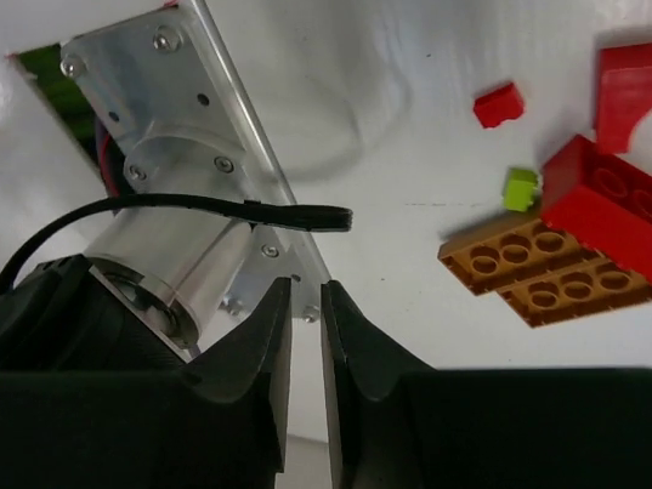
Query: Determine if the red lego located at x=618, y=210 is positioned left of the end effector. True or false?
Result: false
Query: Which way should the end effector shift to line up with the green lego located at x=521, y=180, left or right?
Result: right
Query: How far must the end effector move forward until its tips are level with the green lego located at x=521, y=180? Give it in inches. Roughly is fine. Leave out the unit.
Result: 2
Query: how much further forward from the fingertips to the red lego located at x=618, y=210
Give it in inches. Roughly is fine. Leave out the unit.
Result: 1
